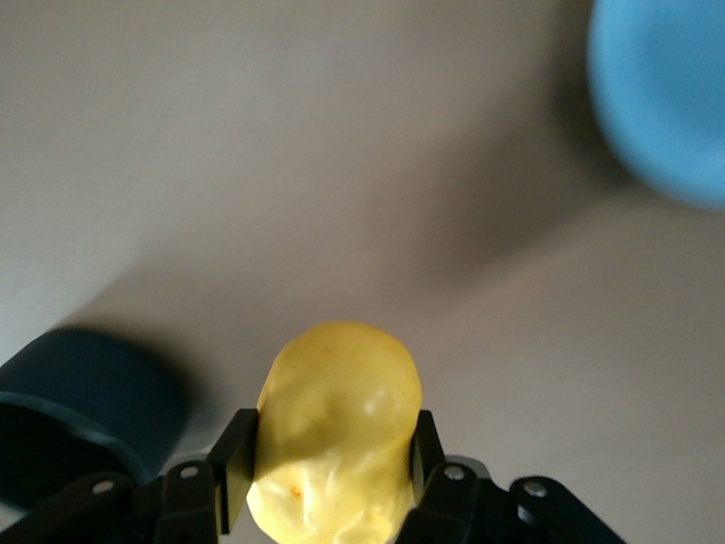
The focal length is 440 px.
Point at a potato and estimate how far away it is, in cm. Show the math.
Position in the image: (334, 426)
Endpoints: (258, 427), (410, 441)
Span in pixels = √((410 − 258)² + (441 − 427)²) = 153 px
Physical span ≈ 4.9 cm
Depth = focal length × physical span ÷ span in pixels = 440 × 4.9 ÷ 153 = 14.1 cm
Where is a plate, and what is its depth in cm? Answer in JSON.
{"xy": [663, 96], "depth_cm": 23.0}
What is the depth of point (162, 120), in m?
0.276
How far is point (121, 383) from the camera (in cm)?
35.4
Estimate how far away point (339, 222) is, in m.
0.298
